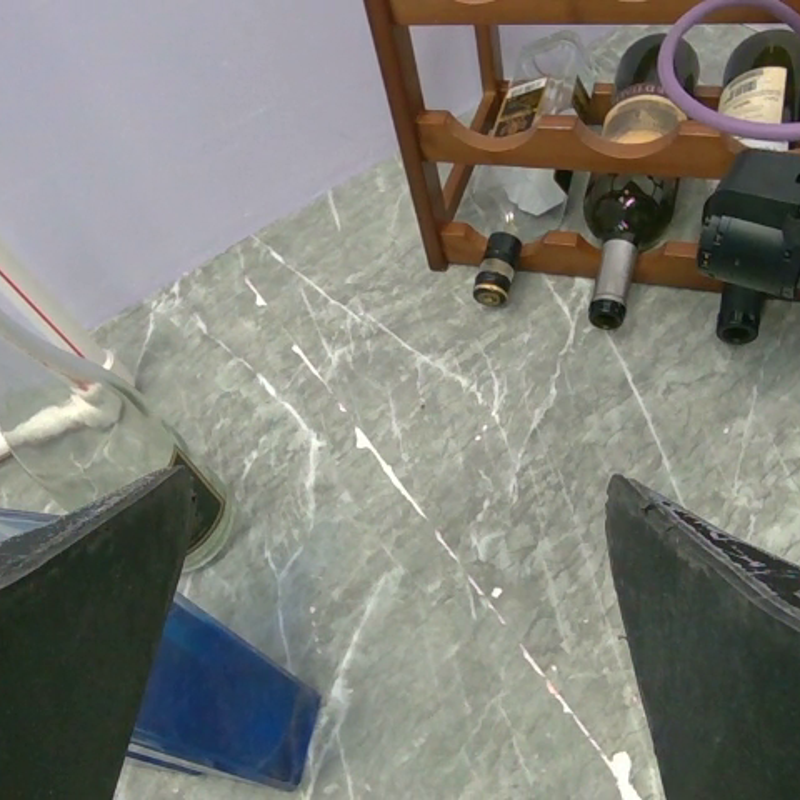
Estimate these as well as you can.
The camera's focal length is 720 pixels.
(1) how much further forward from the jaw tips to the wine rack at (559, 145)
I need it in millimetres.
Solution: Something like 388 mm.
(2) Do we move right or left to line up with the wine rack?
Solution: That's right.
